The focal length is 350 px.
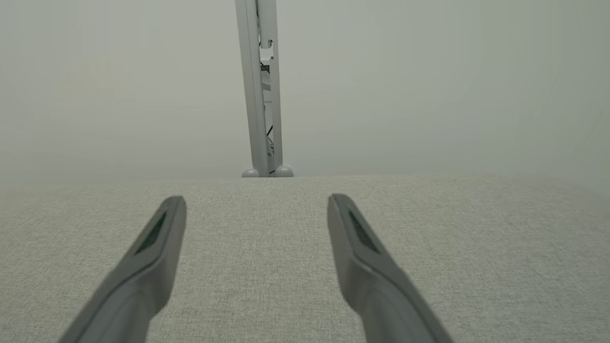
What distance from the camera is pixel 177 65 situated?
0.66 metres

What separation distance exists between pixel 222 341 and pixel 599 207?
0.41 m

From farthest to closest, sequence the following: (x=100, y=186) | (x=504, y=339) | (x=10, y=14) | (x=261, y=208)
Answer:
1. (x=10, y=14)
2. (x=100, y=186)
3. (x=261, y=208)
4. (x=504, y=339)

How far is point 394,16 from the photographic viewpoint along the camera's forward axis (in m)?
0.65

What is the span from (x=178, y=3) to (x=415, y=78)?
460 mm

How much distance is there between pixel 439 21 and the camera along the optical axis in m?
0.65

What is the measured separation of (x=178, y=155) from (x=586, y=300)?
2.245 feet

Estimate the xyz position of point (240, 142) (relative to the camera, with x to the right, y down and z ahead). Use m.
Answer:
(-0.139, -0.062, 0.742)

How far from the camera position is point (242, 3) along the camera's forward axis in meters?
0.62

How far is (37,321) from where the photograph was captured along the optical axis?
9.29 inches

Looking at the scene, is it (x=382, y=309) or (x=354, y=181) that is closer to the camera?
(x=382, y=309)

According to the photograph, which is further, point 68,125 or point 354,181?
point 68,125

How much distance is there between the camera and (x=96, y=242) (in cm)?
32.3

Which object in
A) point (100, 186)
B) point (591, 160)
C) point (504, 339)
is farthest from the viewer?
point (591, 160)

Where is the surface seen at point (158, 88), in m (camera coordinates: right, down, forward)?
(-0.299, -0.169, 0.681)

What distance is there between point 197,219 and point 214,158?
411mm

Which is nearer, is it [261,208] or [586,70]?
[261,208]

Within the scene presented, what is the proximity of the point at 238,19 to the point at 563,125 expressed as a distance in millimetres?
654

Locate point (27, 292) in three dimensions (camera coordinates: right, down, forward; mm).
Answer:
(-232, 102, 261)

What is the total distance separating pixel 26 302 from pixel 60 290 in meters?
0.03

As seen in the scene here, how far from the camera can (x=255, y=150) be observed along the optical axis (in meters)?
0.76

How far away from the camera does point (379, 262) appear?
0.08 meters

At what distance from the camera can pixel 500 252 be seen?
32.9cm
